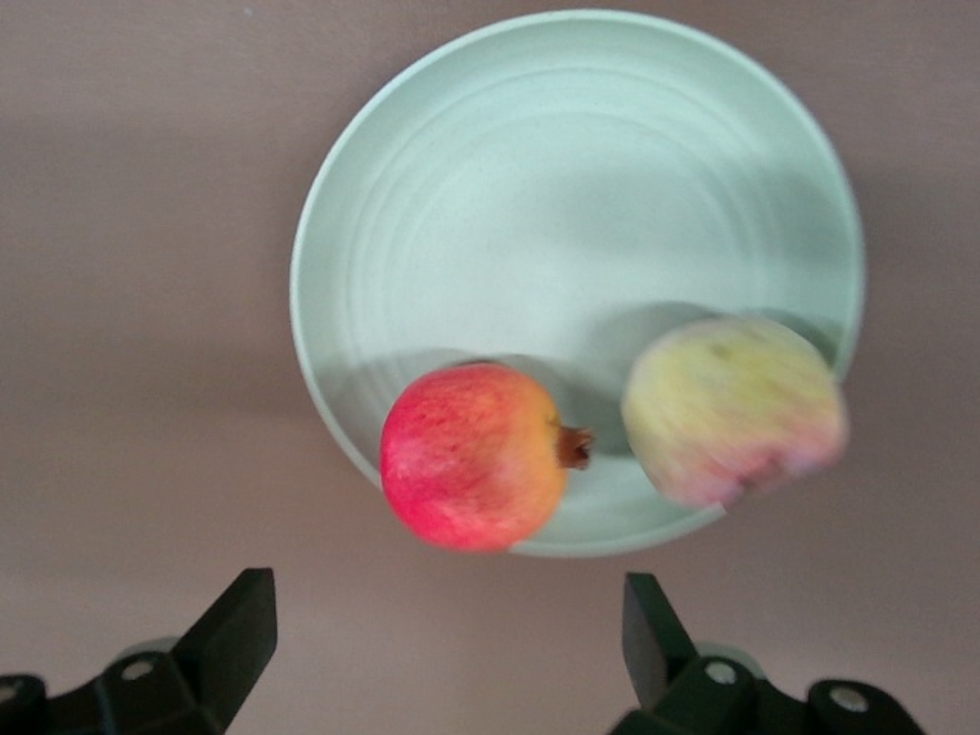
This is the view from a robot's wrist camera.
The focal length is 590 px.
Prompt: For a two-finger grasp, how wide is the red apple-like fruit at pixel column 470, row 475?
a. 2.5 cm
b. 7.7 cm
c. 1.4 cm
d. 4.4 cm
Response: b

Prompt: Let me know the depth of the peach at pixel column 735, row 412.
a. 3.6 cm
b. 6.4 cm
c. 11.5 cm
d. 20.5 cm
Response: d

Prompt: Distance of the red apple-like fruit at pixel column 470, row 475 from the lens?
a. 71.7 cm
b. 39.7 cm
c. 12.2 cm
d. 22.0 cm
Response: d

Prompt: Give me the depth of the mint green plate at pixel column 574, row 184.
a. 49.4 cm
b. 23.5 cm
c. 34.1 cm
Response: b

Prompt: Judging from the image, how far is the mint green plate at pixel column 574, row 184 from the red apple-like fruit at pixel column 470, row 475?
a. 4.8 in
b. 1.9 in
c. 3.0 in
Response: a

